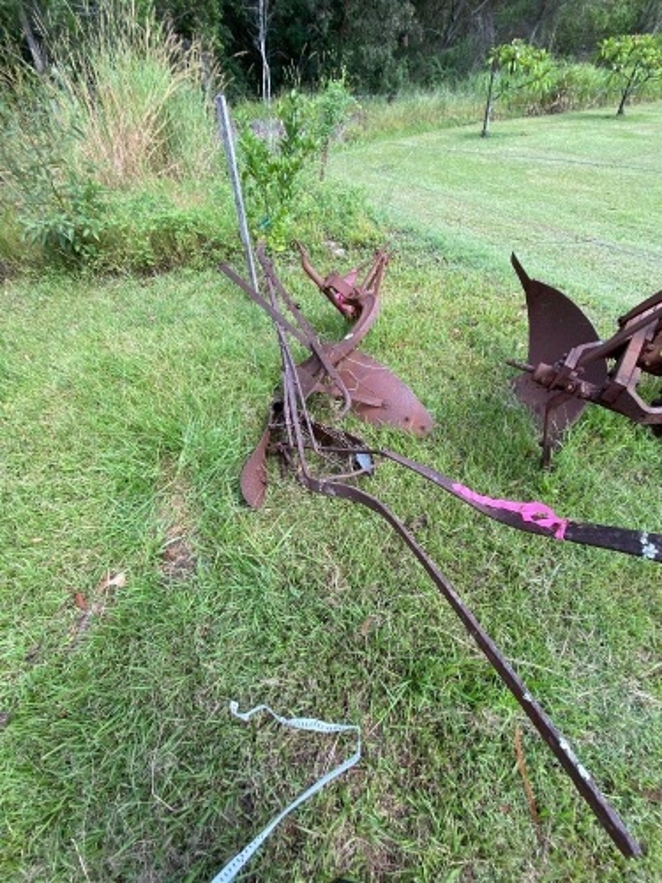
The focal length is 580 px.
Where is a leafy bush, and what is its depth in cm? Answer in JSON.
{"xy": [288, 154], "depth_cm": 325.8}
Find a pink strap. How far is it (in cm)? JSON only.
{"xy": [521, 509], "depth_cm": 125.7}
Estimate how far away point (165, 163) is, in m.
4.234
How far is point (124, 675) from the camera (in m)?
1.376
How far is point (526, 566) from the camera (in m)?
1.550
